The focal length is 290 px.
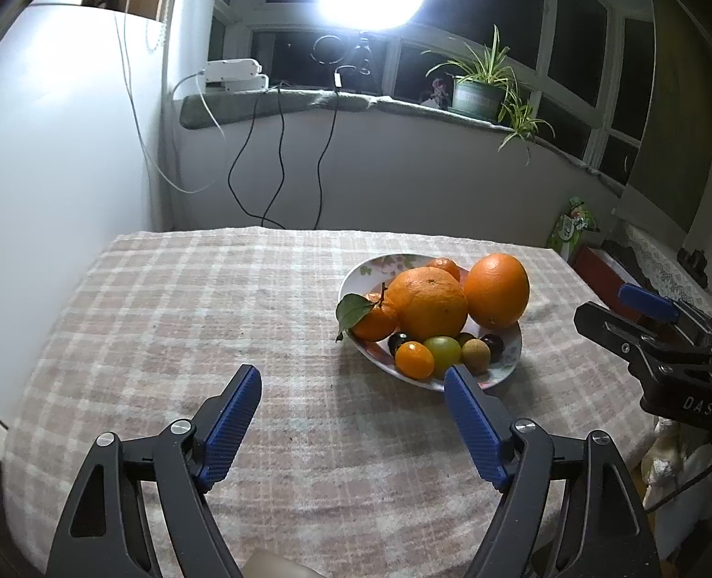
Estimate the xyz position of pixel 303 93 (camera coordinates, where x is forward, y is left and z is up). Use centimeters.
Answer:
(50.1, 10.9, 41.3)

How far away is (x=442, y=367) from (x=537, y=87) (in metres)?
1.843

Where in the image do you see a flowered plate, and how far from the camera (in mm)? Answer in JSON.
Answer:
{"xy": [358, 272], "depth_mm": 287}

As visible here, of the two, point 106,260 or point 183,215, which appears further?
point 183,215

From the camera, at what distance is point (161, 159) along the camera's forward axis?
49.7 cm

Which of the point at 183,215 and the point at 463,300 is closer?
the point at 463,300

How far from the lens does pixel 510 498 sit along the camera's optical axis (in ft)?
0.152

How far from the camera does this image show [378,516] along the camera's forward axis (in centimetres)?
13.9

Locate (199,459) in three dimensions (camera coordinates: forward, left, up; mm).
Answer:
(61, 43, -47)

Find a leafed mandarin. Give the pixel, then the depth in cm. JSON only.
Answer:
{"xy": [375, 320], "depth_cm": 20.8}

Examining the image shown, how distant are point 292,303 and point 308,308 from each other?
1.8cm

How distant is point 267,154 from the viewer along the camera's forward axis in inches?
21.76

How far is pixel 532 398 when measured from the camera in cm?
22.0

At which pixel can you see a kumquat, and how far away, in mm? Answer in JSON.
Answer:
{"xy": [414, 360], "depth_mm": 191}

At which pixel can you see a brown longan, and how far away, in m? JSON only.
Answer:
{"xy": [476, 353], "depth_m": 0.208}

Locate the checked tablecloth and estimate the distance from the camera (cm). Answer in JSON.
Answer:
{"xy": [208, 317], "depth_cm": 25.4}

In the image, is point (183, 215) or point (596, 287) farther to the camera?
point (596, 287)

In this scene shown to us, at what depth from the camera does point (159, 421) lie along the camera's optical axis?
0.533 ft

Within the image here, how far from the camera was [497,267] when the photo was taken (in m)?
0.236

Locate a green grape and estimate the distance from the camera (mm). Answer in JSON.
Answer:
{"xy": [442, 349], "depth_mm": 203}

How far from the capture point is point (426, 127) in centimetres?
58.7

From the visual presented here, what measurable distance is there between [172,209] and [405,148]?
58.9 cm

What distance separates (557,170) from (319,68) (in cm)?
104.8
